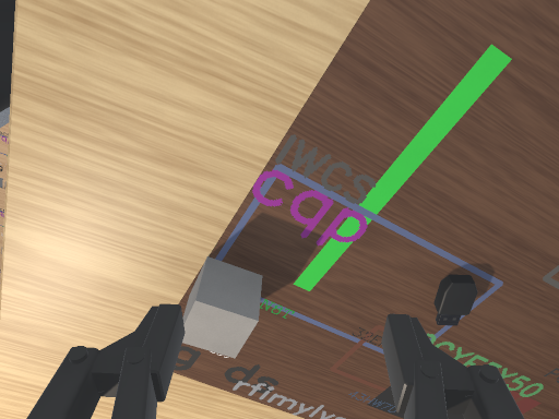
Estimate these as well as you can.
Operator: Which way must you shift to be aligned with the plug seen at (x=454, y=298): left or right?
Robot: Right.
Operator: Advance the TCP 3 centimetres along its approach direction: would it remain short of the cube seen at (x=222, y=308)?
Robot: Yes.
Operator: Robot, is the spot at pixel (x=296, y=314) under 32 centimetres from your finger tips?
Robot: Yes.
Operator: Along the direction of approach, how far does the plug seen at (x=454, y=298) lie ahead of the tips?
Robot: 8.2 centimetres.
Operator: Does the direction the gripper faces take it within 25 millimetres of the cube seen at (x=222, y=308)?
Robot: No.
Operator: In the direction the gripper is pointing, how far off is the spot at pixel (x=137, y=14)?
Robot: 8.7 centimetres.
